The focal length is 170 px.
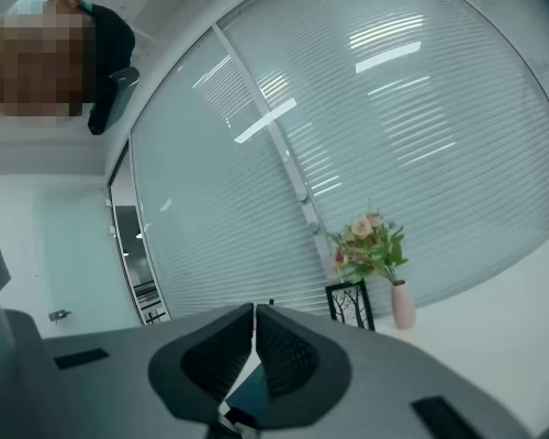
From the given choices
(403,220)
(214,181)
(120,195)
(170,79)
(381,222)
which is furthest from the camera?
(120,195)

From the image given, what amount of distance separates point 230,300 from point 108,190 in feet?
6.462

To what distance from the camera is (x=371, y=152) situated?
1.344 ft

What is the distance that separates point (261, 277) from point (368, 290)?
0.356 meters

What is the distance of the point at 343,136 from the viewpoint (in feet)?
1.436

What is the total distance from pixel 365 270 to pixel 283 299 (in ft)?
1.062

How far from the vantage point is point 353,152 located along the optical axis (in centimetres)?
43.1

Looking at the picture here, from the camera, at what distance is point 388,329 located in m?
0.353

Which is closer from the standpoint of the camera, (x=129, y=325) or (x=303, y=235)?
(x=303, y=235)

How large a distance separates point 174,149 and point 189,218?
394 mm

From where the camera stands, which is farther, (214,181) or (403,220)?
(214,181)

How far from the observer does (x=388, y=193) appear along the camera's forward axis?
15.82 inches

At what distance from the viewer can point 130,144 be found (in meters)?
0.981

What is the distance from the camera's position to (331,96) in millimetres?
436

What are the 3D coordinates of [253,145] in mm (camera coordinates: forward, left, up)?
(564, 74, 268)

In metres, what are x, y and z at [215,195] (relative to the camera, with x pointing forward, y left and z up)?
(0.650, 0.241, 0.098)

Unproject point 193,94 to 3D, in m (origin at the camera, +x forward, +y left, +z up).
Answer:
(0.673, 0.400, 0.647)

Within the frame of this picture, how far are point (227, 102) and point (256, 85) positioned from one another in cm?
14.3

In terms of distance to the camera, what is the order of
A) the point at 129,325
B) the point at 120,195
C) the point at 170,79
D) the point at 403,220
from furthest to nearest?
the point at 120,195
the point at 129,325
the point at 170,79
the point at 403,220

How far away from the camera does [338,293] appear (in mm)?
438

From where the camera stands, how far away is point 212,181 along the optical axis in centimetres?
65.2

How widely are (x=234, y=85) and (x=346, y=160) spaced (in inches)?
22.08

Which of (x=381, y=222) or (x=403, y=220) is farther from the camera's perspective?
(x=403, y=220)
